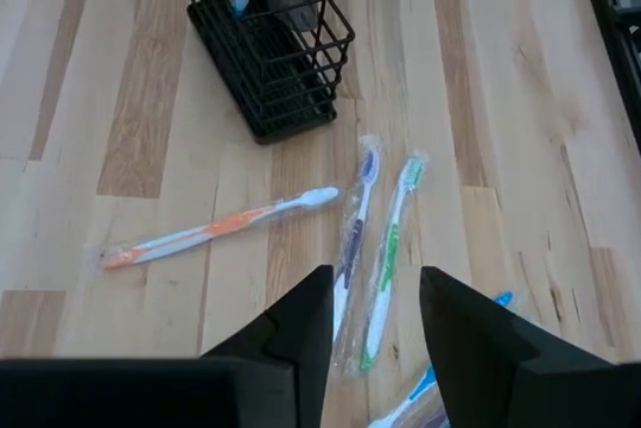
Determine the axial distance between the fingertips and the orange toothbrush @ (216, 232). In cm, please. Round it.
18 cm from the fingertips.
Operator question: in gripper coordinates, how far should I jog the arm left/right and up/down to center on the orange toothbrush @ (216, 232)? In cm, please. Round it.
Move the gripper 11 cm to the left and 6 cm down.
